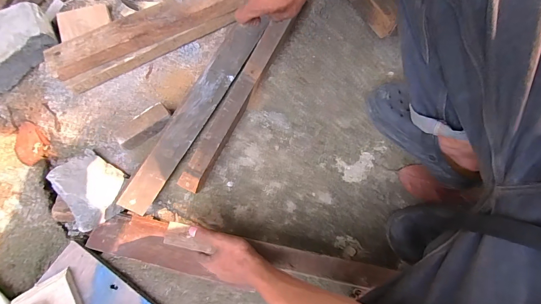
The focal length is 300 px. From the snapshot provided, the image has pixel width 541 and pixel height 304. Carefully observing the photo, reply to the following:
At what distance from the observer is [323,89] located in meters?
0.681

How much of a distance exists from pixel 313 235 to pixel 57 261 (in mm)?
506

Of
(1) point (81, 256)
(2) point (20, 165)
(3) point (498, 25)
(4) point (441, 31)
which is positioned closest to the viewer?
(3) point (498, 25)

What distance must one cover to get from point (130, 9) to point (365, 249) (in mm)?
747

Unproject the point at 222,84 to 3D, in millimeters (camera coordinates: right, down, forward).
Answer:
(-102, -145, 635)

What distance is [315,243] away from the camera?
1.987 ft

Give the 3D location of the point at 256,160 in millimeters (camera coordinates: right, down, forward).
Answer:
(-30, 18, 639)

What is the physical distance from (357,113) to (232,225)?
366 millimetres

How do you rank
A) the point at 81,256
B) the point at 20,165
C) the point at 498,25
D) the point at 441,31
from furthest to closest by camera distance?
1. the point at 20,165
2. the point at 81,256
3. the point at 441,31
4. the point at 498,25

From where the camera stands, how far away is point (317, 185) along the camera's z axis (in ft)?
2.070

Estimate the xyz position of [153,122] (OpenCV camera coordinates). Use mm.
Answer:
(-236, -60, 599)

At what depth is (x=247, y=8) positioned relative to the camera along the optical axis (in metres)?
0.399

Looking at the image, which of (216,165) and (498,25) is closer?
(498,25)

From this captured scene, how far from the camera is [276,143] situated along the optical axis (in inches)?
25.53

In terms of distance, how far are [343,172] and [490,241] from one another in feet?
1.054

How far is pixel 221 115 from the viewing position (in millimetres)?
597

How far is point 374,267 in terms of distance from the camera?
531mm

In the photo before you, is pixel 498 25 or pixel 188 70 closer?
pixel 498 25

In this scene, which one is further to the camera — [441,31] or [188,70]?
[188,70]

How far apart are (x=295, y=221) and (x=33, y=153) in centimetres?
58.7

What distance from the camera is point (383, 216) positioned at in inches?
24.32

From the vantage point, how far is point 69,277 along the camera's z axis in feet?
1.862

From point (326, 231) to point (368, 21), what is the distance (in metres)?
0.492
